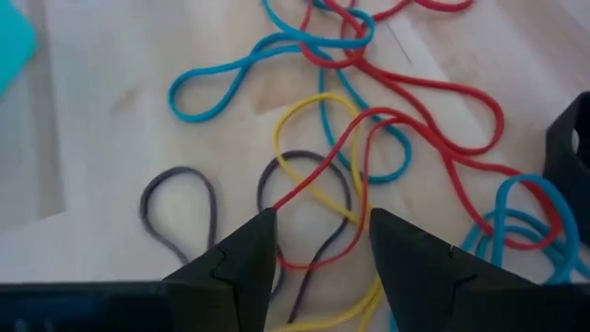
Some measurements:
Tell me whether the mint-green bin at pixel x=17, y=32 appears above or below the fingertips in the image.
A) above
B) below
A
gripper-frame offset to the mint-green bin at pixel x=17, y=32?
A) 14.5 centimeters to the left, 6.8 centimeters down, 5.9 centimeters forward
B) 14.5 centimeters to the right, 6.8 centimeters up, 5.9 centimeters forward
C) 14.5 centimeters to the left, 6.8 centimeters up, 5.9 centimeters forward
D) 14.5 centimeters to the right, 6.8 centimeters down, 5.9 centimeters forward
C
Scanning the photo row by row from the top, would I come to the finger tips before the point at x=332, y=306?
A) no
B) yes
B
